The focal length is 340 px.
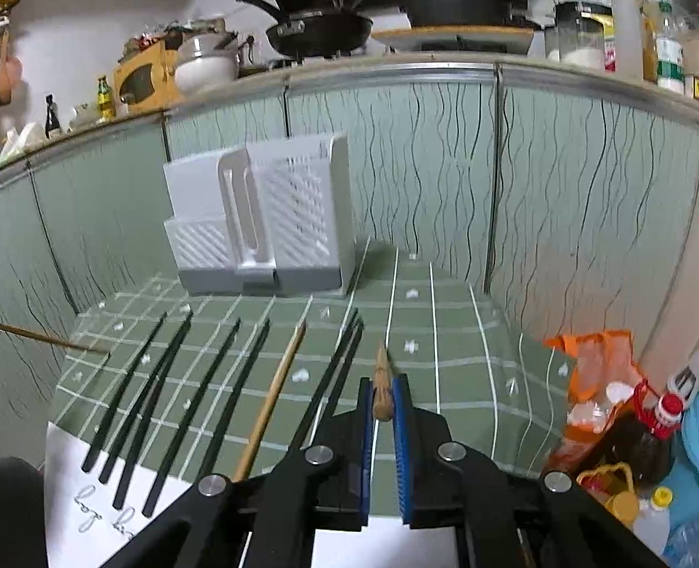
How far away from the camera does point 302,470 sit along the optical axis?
0.236 feet

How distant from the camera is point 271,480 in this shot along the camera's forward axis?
6.8 cm

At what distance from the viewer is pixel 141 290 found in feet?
1.56

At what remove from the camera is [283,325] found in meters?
0.37

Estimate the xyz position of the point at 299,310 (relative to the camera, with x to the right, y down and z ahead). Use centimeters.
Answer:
(-5.8, 3.0, 39.3)

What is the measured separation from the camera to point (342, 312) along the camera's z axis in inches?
15.17

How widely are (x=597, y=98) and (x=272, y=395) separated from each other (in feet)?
2.19

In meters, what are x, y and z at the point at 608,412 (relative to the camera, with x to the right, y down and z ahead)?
(0.454, 0.221, 0.444)

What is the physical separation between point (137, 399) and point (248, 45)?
1.49m

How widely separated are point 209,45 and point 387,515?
1051mm

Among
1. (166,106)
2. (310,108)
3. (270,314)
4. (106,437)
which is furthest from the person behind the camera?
(166,106)

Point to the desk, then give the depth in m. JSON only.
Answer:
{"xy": [438, 374], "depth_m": 0.289}

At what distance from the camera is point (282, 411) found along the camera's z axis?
0.27 m

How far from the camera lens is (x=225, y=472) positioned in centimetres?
21.7

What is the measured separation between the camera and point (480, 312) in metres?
0.36

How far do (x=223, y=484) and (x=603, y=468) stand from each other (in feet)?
1.46

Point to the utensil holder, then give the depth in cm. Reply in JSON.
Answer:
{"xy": [260, 229], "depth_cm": 39.1}

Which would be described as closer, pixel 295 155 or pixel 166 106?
pixel 295 155

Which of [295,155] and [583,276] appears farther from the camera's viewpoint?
[583,276]
